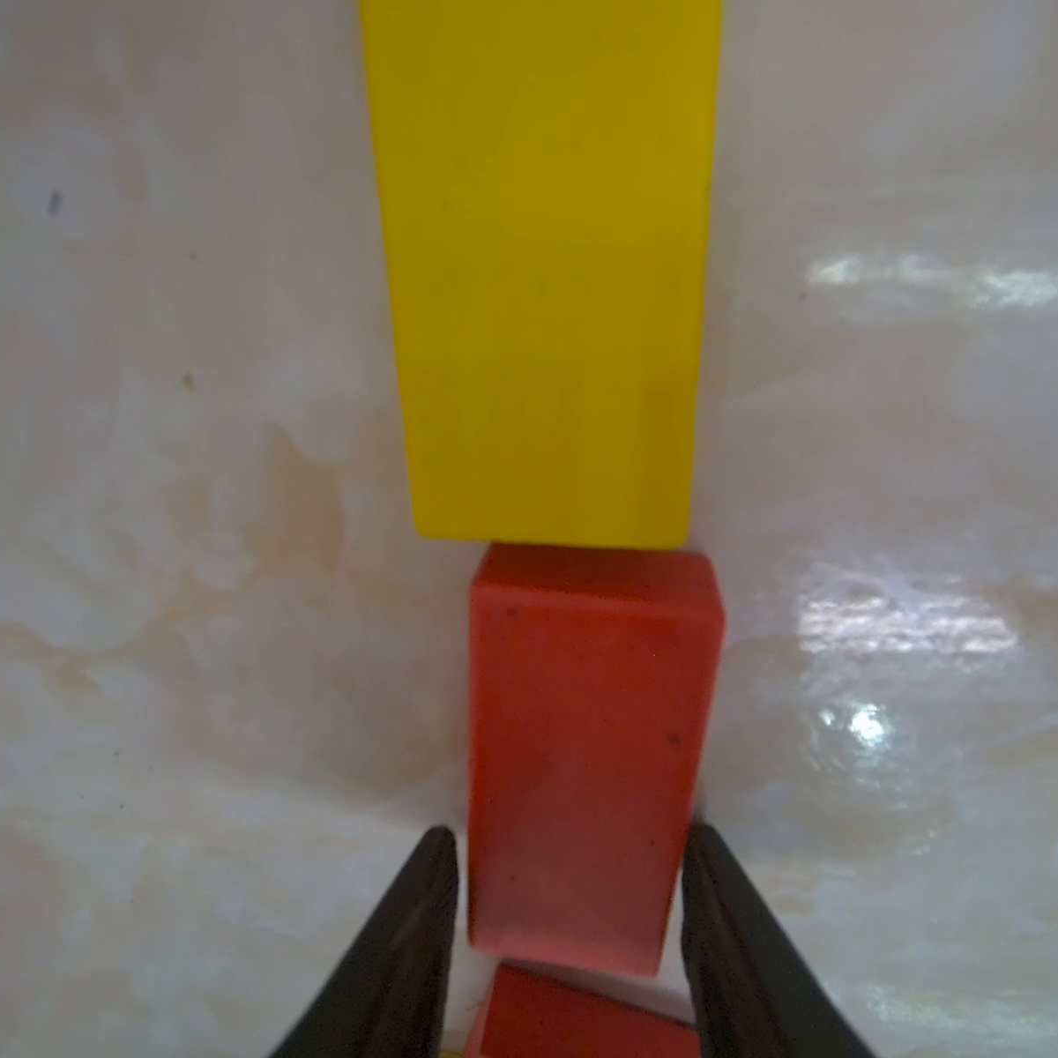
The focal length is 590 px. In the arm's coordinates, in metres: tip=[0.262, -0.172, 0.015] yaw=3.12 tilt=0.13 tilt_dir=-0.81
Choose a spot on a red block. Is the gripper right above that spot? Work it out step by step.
Red block: pixel (590, 733)
Spot straight below the gripper: (575, 854)
Error right in the image ≈ 0.003 m
Error up in the image ≈ 0.032 m
Image right, in the arm's axes = (cos(yaw), sin(yaw)) = (cos(3.12), sin(3.12)) = (-1.000, 0.022)
Image up, in the arm's axes = (-sin(yaw), cos(yaw)) = (-0.022, -1.000)
Move = error right × image right + error up × image up = 0.003 × (-1.000, 0.022) + 0.032 × (-0.022, -1.000) = (-0.004, -0.032) m
New position = tip + move = (0.262, -0.172) + (-0.004, -0.032) = (0.258, -0.204) m
Length of the move = √((-0.004)² + (-0.032)²) = 0.032 m
Lined up (within 0.02 m)? 0.032 ≥ 0.02, so no
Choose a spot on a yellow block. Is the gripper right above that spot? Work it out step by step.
Yellow block: pixel (543, 274)
Spot straight below the gripper: (575, 854)
Error right in the image ≈ -0.002 m
Error up in the image ≈ 0.082 m
Image right, in the arm's axes = (cos(yaw), sin(yaw)) = (cos(3.12), sin(3.12)) = (-1.000, 0.022)
Image up, in the arm's axes = (-sin(yaw), cos(yaw)) = (-0.022, -1.000)
Move = error right × image right + error up × image up = -0.002 × (-1.000, 0.022) + 0.082 × (-0.022, -1.000) = (0.000, -0.082) m
New position = tip + move = (0.262, -0.172) + (0.000, -0.082) = (0.262, -0.254) m
Length of the move = √(0.000² + (-0.082)²) = 0.082 m
Lined up (within 0.02 m)? 0.082 ≥ 0.02, so no
